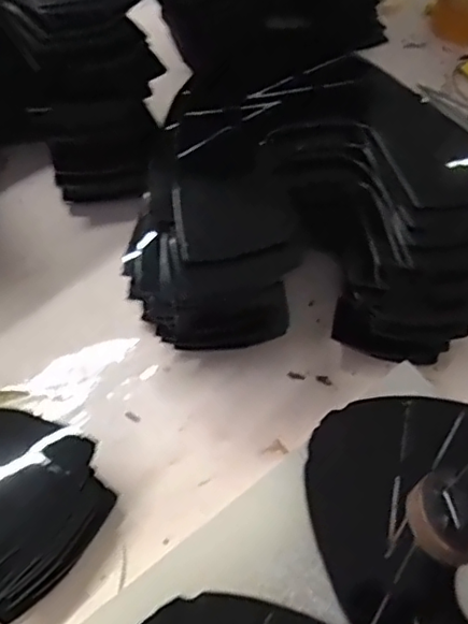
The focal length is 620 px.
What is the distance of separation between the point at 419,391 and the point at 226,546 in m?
0.144

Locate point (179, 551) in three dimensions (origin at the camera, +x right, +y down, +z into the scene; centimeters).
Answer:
(-2.8, 12.3, 33.2)

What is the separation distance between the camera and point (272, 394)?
0.395 meters

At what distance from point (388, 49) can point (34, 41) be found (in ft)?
1.162

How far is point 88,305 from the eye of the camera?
0.442 meters

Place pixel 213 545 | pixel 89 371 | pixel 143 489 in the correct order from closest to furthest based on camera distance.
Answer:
pixel 213 545 → pixel 143 489 → pixel 89 371

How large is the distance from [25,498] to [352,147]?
26.2cm

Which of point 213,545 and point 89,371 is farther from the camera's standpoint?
point 89,371

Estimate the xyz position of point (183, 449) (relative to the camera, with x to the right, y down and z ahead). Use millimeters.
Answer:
(-29, 81, 375)

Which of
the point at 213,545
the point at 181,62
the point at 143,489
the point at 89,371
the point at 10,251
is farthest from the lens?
the point at 181,62

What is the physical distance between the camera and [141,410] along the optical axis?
389mm

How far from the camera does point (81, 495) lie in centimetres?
33.3

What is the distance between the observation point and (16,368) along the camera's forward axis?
0.418m

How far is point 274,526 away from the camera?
33.4 cm

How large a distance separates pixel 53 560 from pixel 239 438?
0.117 meters

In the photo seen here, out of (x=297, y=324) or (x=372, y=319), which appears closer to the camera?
(x=372, y=319)

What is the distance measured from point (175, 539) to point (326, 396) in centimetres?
12.2

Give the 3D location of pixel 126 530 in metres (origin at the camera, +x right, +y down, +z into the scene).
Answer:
(-0.059, 0.120, 0.356)

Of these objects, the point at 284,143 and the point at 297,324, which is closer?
the point at 284,143

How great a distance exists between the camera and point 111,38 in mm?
403

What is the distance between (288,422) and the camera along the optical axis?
385 mm

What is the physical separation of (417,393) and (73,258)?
25.9 centimetres

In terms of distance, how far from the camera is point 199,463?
0.371 m
